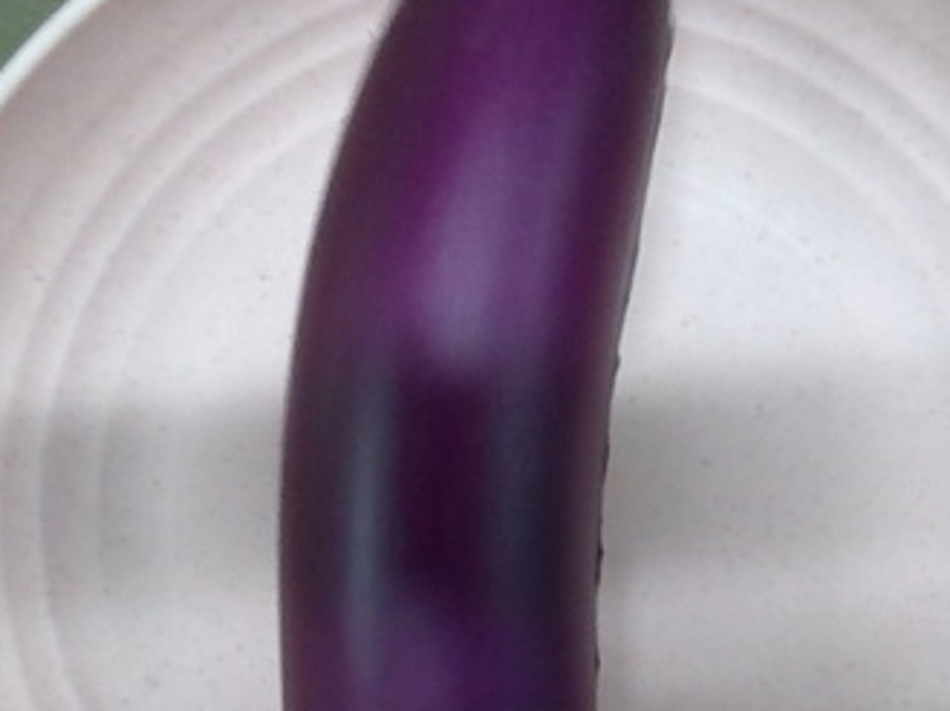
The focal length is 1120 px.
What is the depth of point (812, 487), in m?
0.17
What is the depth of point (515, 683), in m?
0.13
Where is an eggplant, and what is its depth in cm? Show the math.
Location: (472, 255)
Edge pixels: (285, 460), (601, 486)
Apparent size = √((601 − 285)² + (486 − 460)²) = 317 px
Real size ≈ 3.8 cm
Distance from the camera = focal length × real size / apparent size = 1120 × 3.8 / 317 = 13.4 cm
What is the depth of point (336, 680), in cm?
12.8
